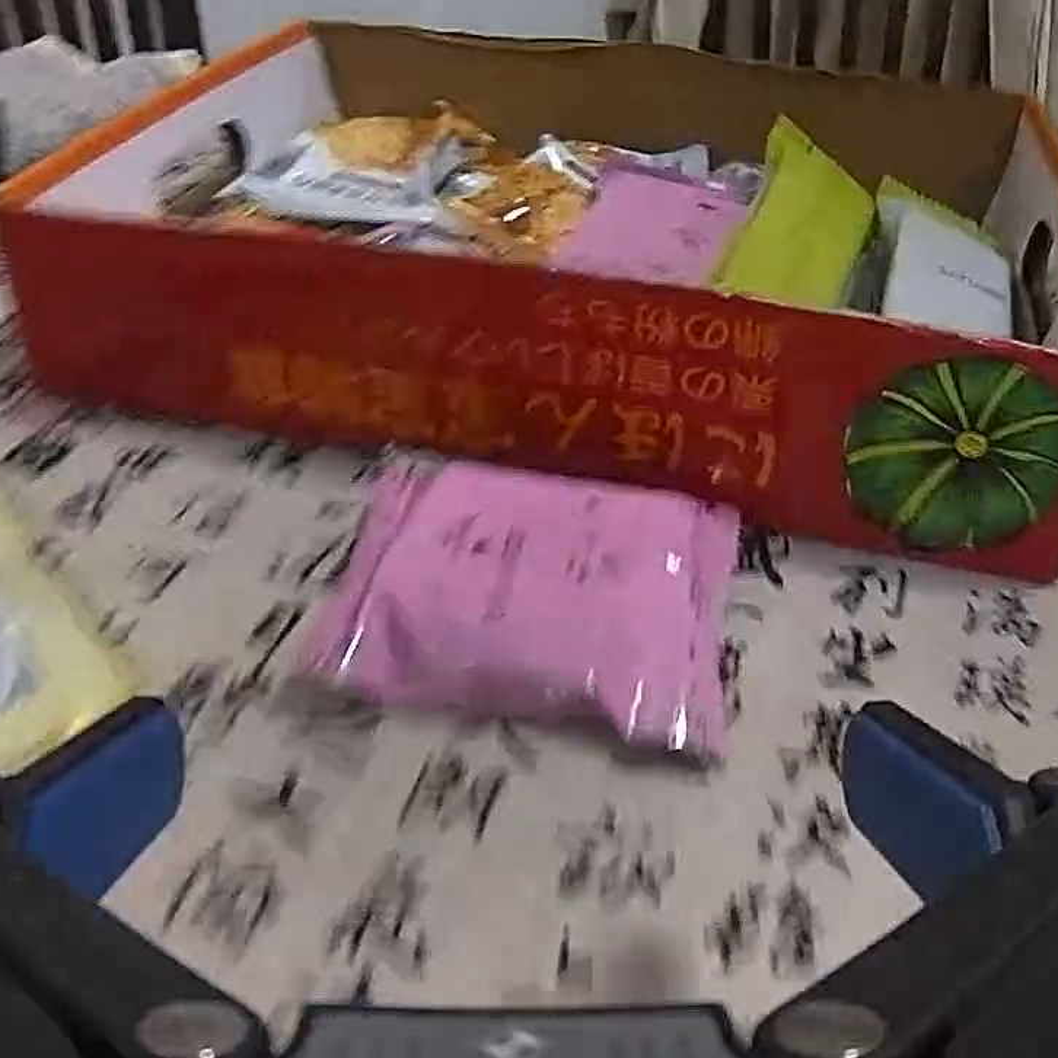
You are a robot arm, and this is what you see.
Q1. Which half of the photo should I crop off to remove the part of the box at (848, 427), left or right?
(A) left
(B) right
A1. (B)

Q2. Say the box at (848, 427) is blown rightward. Does it drift toward the middle or the edge of the image?
(A) the middle
(B) the edge
A2. (B)

